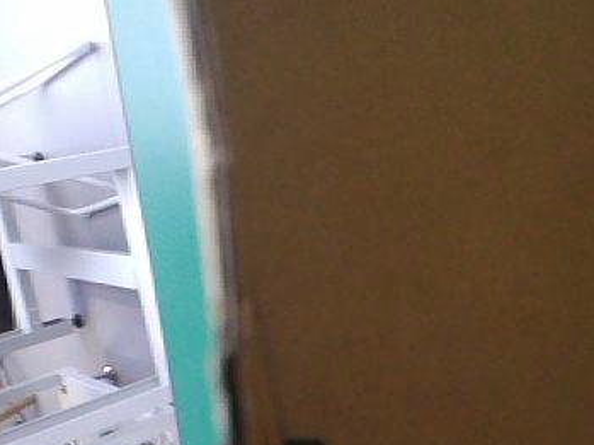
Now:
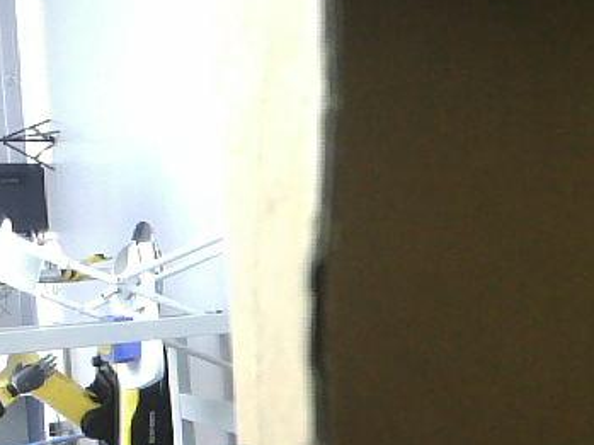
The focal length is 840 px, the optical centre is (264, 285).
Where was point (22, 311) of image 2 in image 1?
out of view
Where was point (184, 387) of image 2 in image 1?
[13, 237]
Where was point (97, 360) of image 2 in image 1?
out of view
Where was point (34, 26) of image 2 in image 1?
out of view
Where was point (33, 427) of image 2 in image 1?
out of view
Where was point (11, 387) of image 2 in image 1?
out of view
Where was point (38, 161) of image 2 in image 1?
out of view
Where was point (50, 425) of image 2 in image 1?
out of view
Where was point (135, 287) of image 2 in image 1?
out of view
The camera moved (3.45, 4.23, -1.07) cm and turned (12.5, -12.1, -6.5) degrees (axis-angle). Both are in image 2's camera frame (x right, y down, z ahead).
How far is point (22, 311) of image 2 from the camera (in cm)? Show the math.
Same point in image 1: out of view, so can't triangulate
Depth by eye ≈ 367.8 cm
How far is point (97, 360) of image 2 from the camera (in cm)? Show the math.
Same point in image 1: out of view, so can't triangulate
Depth by eye ≈ 367.1 cm
